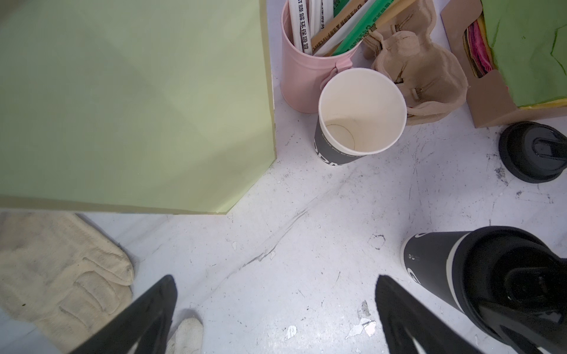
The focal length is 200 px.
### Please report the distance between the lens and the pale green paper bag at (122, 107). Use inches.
2.7

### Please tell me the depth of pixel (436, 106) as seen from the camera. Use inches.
9.6

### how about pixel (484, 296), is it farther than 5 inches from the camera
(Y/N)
Y

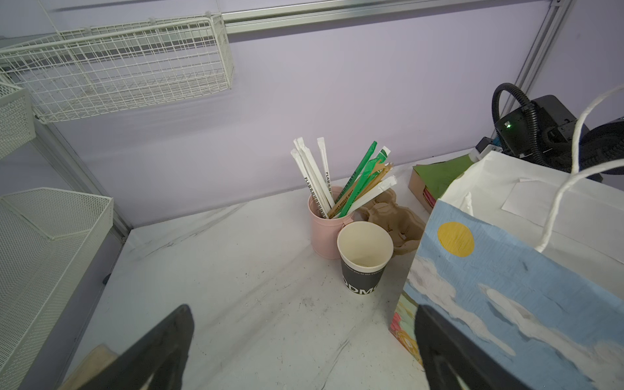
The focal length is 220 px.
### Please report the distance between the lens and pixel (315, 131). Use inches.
23.4

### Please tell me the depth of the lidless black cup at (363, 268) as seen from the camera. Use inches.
13.2

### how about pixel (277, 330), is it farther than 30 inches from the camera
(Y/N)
N

